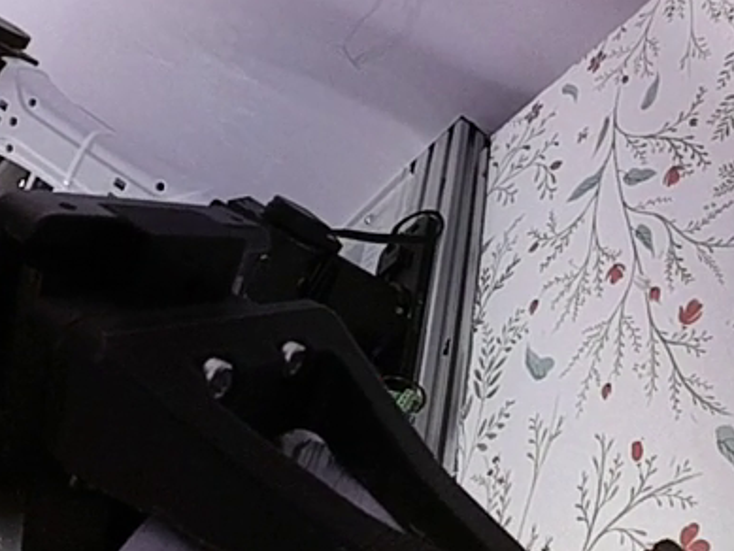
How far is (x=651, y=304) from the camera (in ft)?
0.85

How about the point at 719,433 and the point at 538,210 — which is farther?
the point at 538,210

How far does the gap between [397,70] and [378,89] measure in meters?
0.03

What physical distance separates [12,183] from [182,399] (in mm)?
418

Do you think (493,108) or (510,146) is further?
(493,108)

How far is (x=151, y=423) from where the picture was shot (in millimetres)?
79

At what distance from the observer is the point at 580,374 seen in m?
0.28

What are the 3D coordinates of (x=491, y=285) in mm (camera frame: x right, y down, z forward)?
(75, 6, 385)

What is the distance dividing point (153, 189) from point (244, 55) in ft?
0.79

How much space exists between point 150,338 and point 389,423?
0.147 ft

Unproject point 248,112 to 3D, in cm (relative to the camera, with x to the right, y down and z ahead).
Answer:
(-11.9, -16.2, 62.0)

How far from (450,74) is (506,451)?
0.36 metres

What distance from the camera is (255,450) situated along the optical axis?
0.08 metres

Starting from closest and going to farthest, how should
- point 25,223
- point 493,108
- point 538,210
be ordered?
point 25,223 < point 538,210 < point 493,108

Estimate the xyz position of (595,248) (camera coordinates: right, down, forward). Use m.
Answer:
(0.116, -0.014, 0.314)

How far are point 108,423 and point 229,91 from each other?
56.8 centimetres

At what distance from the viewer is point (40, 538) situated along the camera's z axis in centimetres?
9.0

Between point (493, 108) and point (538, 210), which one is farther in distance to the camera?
point (493, 108)

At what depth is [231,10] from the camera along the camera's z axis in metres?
0.53

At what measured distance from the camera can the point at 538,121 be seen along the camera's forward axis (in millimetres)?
434

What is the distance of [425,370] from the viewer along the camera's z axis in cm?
39.0

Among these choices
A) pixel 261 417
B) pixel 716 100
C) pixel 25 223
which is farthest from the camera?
pixel 716 100

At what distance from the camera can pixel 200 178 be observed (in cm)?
70.5
